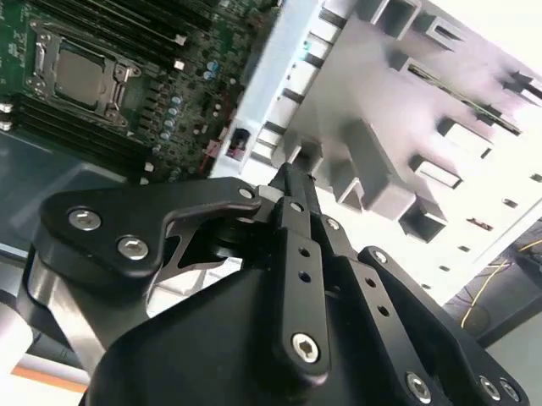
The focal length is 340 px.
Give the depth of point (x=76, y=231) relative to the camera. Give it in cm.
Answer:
7.1
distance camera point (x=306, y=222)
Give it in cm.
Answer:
12.1
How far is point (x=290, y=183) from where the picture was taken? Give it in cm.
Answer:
15.3
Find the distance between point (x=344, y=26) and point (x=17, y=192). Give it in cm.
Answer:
33.4
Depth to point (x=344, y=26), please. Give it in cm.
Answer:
30.5
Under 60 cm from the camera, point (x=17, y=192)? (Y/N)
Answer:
Y
